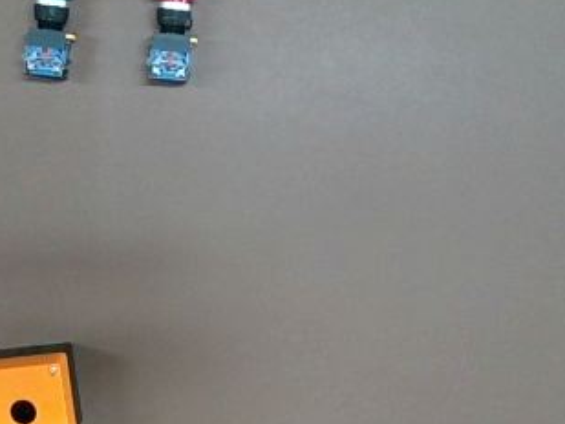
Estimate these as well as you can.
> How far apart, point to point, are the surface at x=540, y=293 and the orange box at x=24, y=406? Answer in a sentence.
The segment joining the surface at x=540, y=293 and the orange box at x=24, y=406 has a length of 47.4 centimetres.
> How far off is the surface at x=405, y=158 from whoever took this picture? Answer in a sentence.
From the viewpoint of this photo, the surface at x=405, y=158 is 65.1 centimetres away.
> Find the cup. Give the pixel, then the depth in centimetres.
I'd need a view that shows the cup, and this one doesn't.
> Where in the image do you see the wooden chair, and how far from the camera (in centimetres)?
The camera can't see the wooden chair from here.
